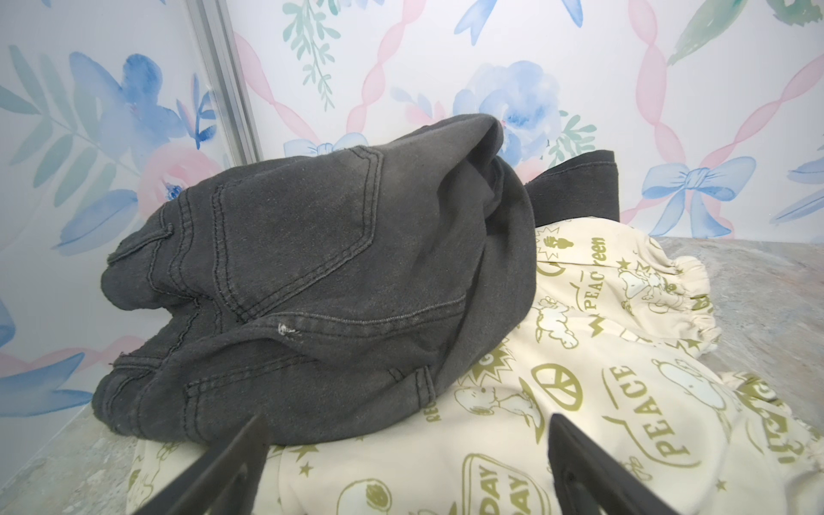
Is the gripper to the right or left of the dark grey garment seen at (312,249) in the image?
right
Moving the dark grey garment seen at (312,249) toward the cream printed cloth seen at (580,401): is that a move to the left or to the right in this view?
right
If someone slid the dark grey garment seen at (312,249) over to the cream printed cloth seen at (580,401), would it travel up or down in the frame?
down
